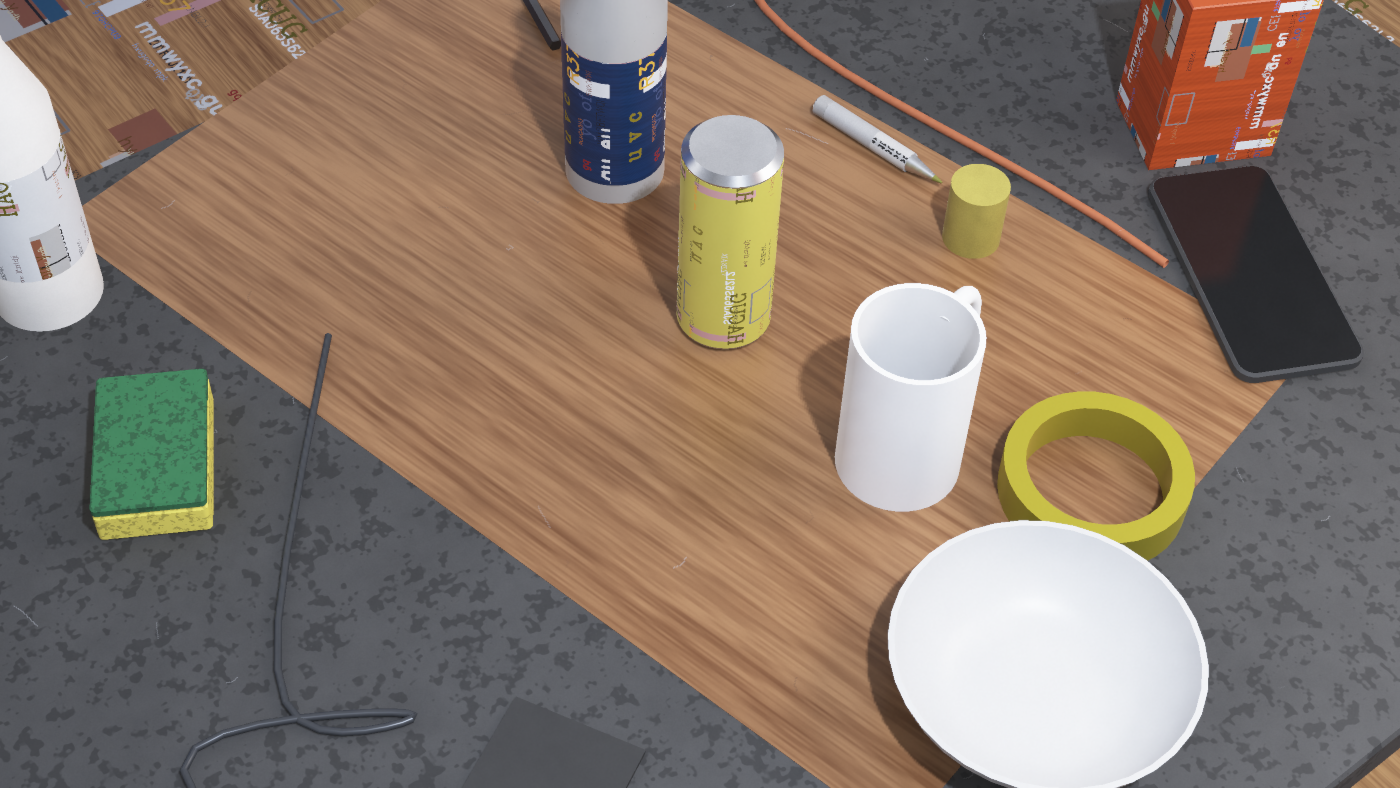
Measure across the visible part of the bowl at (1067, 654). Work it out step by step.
Physical span ≈ 15.1 cm
Edge pixels: (889, 654), (1206, 654)
Apparent span = 1206 − 889 = 317 px
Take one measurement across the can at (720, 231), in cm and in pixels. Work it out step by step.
Physical span ≈ 5.1 cm
Edge pixels: (679, 229), (777, 234)
Apparent span = √((777 − 679)² + (234 − 229)²) = 98 px
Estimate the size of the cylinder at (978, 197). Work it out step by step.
Physical span ≈ 5.4 cm
Edge pixels: (968, 257), (984, 164)
Apparent span = √((984 − 968)² + (257 − 164)²) = 94 px
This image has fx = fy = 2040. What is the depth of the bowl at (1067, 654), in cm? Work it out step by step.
Distance from the camera = focal length × physical span ÷ apparent span = 2040 × 15.1 ÷ 317 = 97.2 cm
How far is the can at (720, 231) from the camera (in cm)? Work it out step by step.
Distance from the camera = focal length × physical span ÷ apparent span = 2040 × 5.1 ÷ 98 = 106.2 cm
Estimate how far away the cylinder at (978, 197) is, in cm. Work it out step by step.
Distance from the camera = focal length × physical span ÷ apparent span = 2040 × 5.4 ÷ 94 = 117.2 cm
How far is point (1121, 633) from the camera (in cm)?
100.8
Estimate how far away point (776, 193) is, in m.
1.052
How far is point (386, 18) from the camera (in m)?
1.300
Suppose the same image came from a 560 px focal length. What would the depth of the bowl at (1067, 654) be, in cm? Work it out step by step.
Distance from the camera = focal length × physical span ÷ apparent span = 560 × 15.1 ÷ 317 = 26.7 cm
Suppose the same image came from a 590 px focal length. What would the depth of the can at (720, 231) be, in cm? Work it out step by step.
Distance from the camera = focal length × physical span ÷ apparent span = 590 × 5.1 ÷ 98 = 30.7 cm
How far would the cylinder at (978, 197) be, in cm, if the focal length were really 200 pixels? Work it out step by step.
Distance from the camera = focal length × physical span ÷ apparent span = 200 × 5.4 ÷ 94 = 11.5 cm
